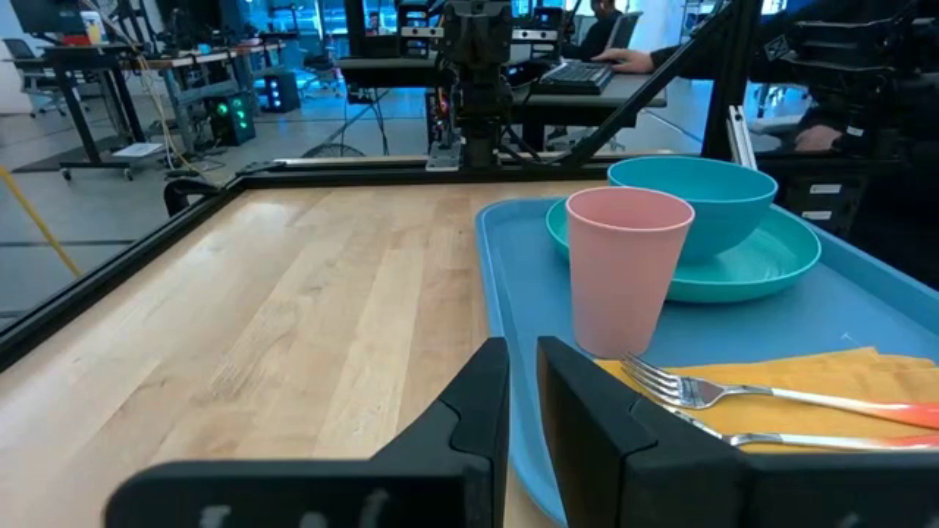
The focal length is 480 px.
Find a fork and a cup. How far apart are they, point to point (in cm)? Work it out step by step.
Fork: at (693, 393), depth ≈ 30.8 cm
Cup: at (637, 269), depth ≈ 30.7 cm
Difference across the image ≈ 8.9 cm
Depth difference = 30.8 − 30.7 = 0.1 cm
Distance = √(difference across the image² + depth difference²) = √(8.9² + 0.1²) = 8.9 cm
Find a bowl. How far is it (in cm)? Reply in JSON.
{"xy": [731, 206], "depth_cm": 40.4}
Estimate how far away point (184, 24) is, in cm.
412.3
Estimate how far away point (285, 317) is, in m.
0.417
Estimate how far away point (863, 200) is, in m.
0.804
